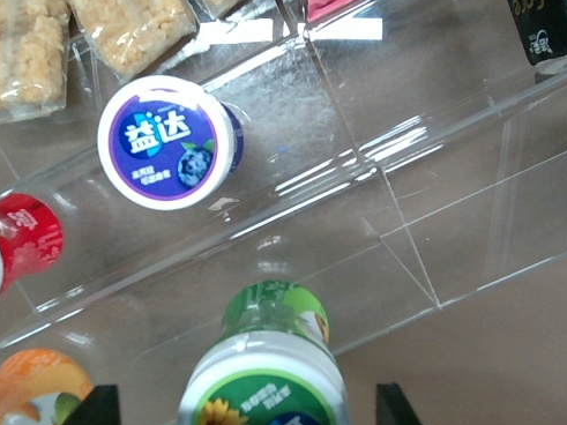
The surface at [543, 49] is at a depth of 22.5 centimeters.
The distance from the camera to the green gum at [262, 417] is 13.3 centimeters.
Measured from the camera, the surface at [215, 116] is 18.3 centimeters away.
Depth-wise, of the surface at [176, 7] and the surface at [21, 327], the nearer is the surface at [176, 7].
